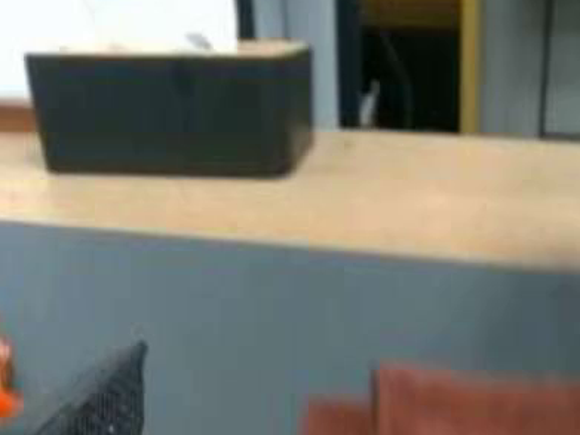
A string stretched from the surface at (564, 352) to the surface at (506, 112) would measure 2.47 m.
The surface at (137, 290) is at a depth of 0.46 m.
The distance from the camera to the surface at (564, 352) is 0.36 m.
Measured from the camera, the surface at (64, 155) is 0.67 m away.
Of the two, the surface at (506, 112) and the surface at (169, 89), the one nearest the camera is the surface at (169, 89).
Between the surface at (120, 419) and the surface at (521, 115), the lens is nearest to the surface at (120, 419).
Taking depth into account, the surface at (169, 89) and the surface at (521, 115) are 2.29 m apart.
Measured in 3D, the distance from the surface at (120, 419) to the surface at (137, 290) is 0.35 m.
